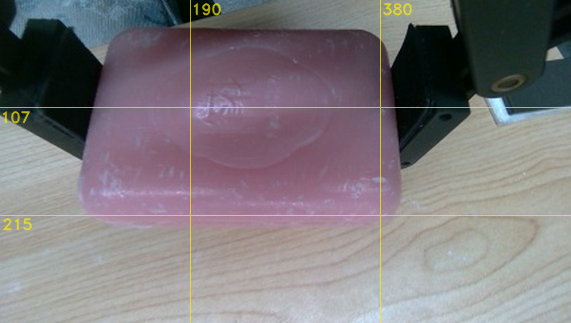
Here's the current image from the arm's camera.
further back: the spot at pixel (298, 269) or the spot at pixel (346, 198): the spot at pixel (298, 269)
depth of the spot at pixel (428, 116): 7 cm
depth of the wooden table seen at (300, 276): 10 cm
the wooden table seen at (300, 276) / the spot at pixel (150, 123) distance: 7 cm
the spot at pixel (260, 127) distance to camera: 7 cm
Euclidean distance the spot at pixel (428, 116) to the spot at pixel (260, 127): 4 cm
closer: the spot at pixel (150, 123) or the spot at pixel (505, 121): the spot at pixel (150, 123)
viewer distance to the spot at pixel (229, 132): 7 cm
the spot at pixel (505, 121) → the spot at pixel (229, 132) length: 11 cm
